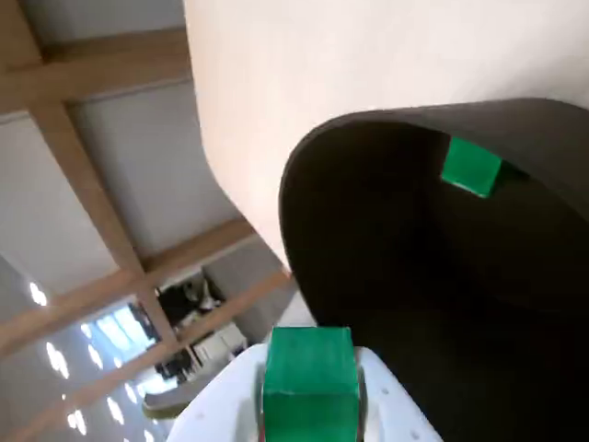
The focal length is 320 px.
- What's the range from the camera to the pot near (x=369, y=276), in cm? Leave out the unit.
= 16.8
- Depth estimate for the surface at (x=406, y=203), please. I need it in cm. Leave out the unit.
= 16.8
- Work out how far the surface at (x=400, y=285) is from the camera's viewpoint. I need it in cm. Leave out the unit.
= 17.2
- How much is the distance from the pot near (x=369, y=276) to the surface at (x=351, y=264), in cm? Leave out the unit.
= 1.3
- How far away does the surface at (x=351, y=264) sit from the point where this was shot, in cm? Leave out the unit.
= 16.4
